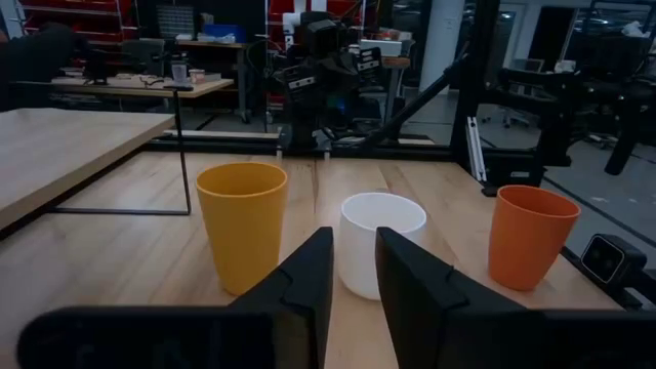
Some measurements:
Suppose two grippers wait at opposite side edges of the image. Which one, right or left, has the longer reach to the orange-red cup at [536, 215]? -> left
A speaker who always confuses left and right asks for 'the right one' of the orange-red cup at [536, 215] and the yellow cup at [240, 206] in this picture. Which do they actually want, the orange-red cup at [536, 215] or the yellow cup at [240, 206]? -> the yellow cup
